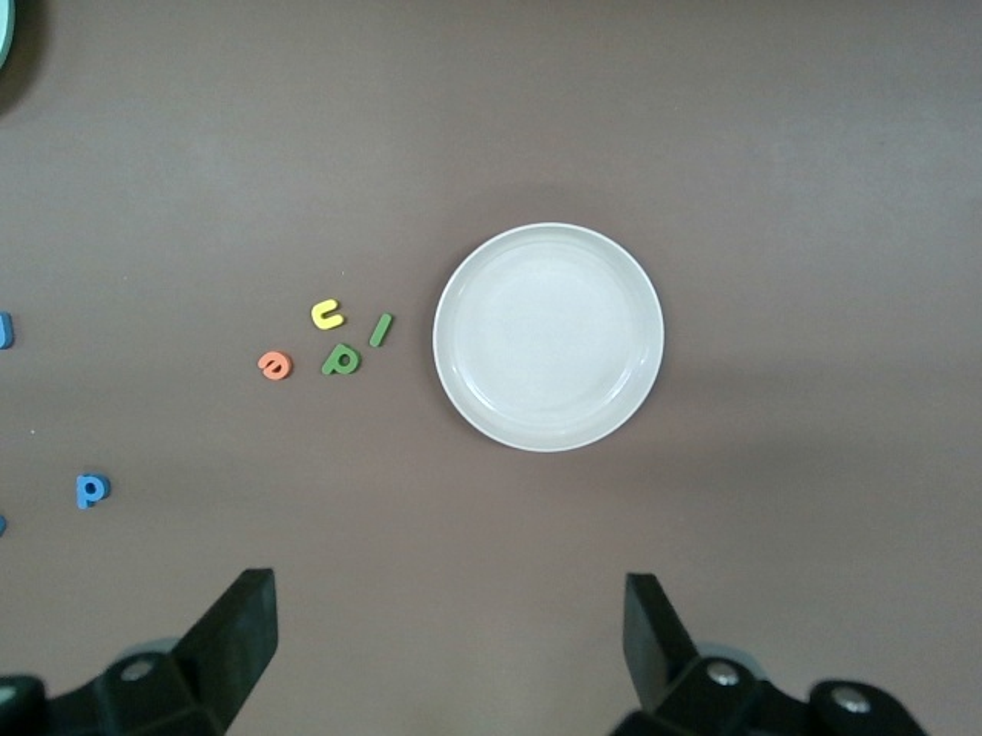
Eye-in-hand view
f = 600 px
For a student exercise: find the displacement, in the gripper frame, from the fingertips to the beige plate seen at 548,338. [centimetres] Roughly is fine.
It's 6 centimeters right, 5 centimeters up and 37 centimeters forward.

